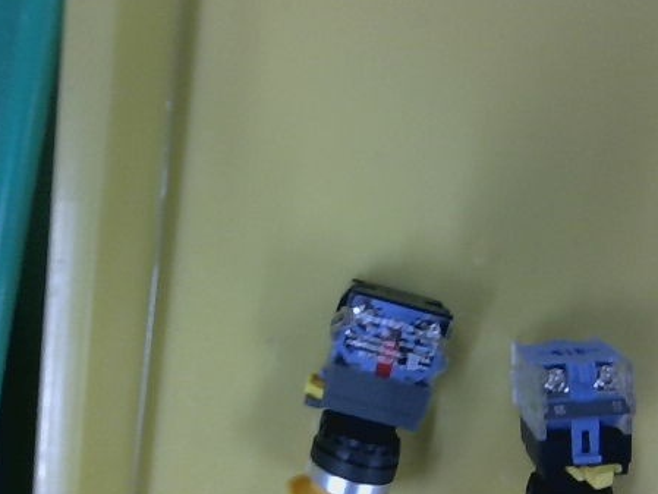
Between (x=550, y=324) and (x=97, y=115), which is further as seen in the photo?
(x=550, y=324)

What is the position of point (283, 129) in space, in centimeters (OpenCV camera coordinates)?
(-1.5, -3.8, 22.7)

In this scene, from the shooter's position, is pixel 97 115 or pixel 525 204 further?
pixel 525 204

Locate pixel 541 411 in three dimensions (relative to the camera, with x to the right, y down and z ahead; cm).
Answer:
(6.4, 5.0, 20.1)

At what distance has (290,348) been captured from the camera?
23.7 cm

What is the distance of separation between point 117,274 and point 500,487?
0.501 ft

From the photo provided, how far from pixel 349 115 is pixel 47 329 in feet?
0.377

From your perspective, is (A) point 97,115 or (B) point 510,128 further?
(B) point 510,128

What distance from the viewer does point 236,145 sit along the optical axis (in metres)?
0.227

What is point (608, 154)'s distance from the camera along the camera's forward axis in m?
0.224

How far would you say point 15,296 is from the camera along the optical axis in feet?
0.703

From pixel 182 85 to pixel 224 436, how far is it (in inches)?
4.75

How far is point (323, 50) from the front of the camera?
0.223 m

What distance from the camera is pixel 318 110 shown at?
226mm

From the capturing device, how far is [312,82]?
22.4 centimetres

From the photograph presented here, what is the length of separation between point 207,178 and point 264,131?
0.024 metres

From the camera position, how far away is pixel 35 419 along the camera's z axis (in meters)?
0.240

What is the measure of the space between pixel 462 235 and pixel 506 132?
36 mm

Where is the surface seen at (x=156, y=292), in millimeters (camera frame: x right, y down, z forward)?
(-58, 15, 232)

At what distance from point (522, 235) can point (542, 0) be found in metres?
0.075

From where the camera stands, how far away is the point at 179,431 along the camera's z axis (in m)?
0.242
